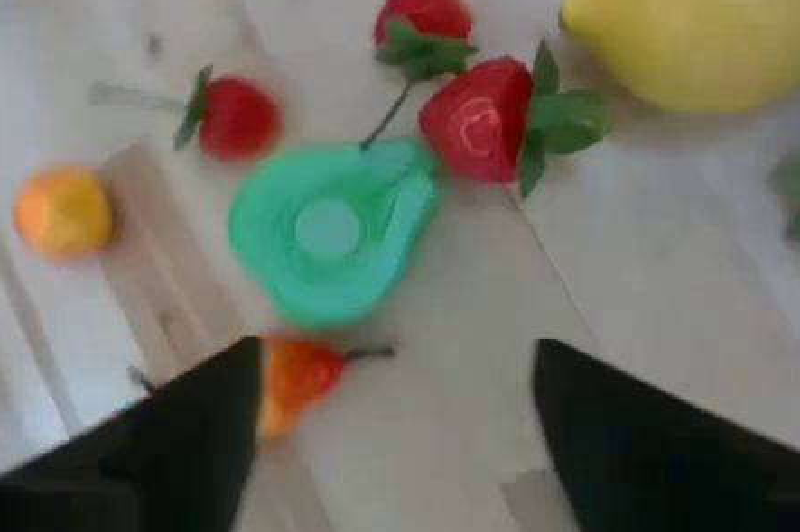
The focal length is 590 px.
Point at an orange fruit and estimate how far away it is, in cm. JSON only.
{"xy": [64, 217], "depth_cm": 18.4}
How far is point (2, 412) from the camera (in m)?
0.22
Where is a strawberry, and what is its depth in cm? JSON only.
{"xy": [425, 4], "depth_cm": 15.6}
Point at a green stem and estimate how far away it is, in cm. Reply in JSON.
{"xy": [372, 136], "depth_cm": 17.4}
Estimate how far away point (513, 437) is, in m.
0.17
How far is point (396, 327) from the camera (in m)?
0.18
